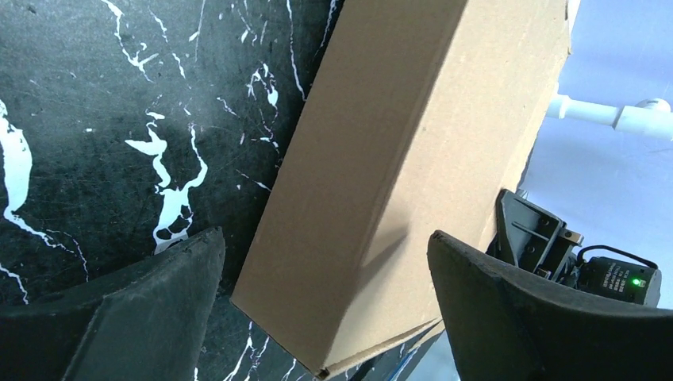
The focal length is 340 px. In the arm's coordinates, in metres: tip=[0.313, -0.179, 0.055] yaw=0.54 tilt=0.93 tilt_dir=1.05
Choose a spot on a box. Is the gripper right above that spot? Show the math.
Box: at (433, 89)
Going straight down, the gripper lands at: (324, 234)
Error right in the image ~ 0.033 m
Error up in the image ~ 0.059 m
Image right, in the arm's axes = (cos(yaw), sin(yaw)) = (cos(0.54), sin(0.54)) = (0.858, 0.514)
Image up, in the arm's axes = (-sin(yaw), cos(yaw)) = (-0.514, 0.858)
Move = error right * image right + error up * image up = 0.033 * (0.858, 0.514) + 0.059 * (-0.514, 0.858) = (-0.002, 0.068) m
New position = tip + move = (0.313, -0.179) + (-0.002, 0.068) = (0.311, -0.111) m
Length of the move = sqrt((-0.002)**2 + 0.068**2) = 0.068 m
Lined up (within 0.02 m)? 0.068 >= 0.02, so no
